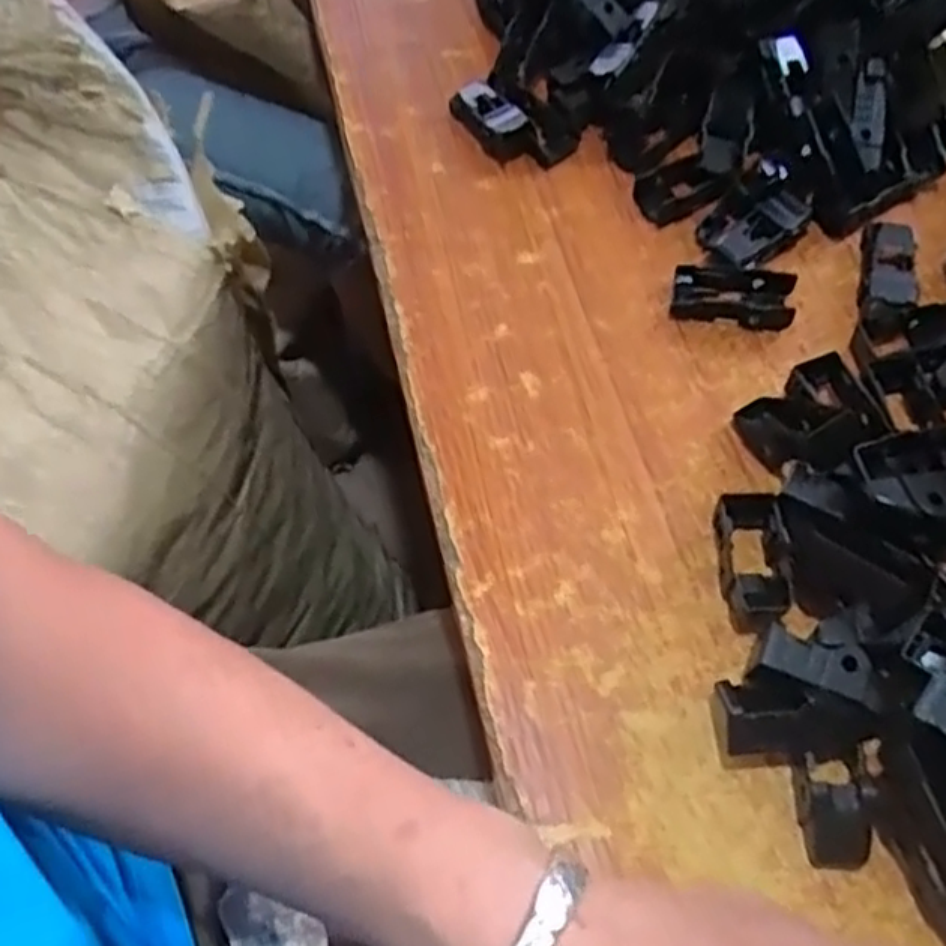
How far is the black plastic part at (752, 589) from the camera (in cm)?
35.8
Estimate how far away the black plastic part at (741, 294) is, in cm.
42.4
